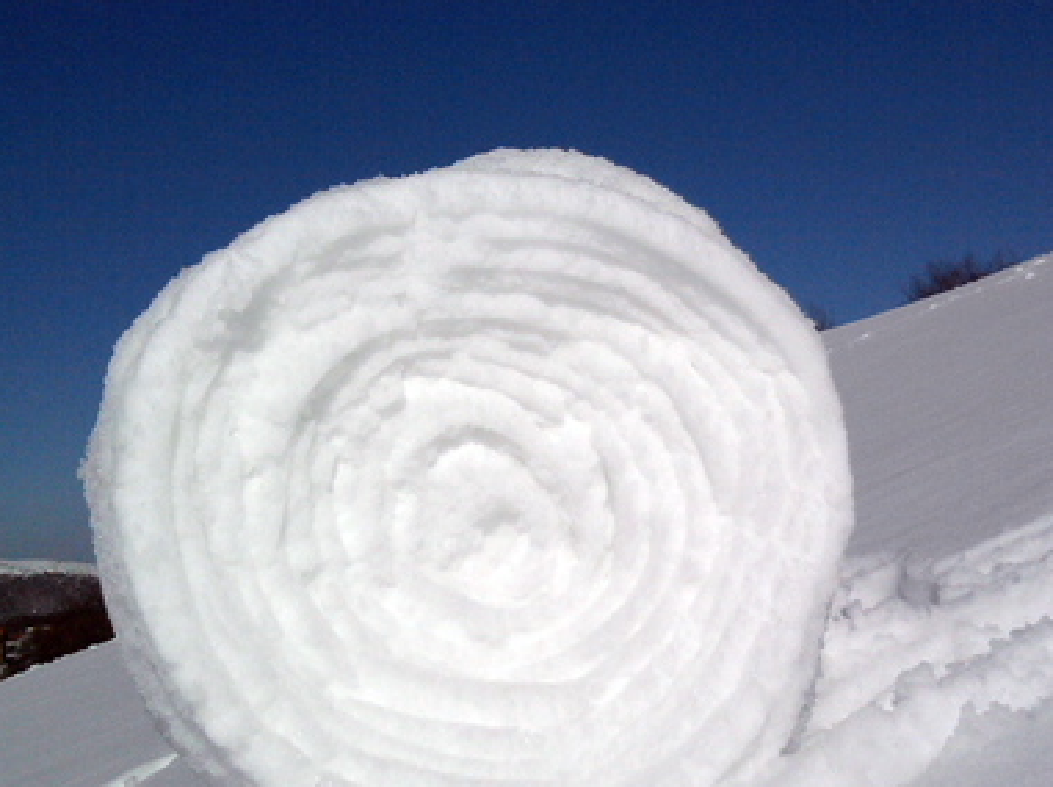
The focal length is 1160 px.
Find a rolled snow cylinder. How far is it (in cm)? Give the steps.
Position in the image: (473, 512)
Opposite edges: (103, 567), (844, 457)
Span in the image = sqrt((844 - 103)^2 + (567 - 457)^2) = 749 px
Physical span: about 70.0 cm
Depth = focal length * physical span / span in the image = 1160 * 70.0 / 749 = 108.4 cm
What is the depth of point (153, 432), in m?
0.998
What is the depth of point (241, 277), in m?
0.997
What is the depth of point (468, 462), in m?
1.139
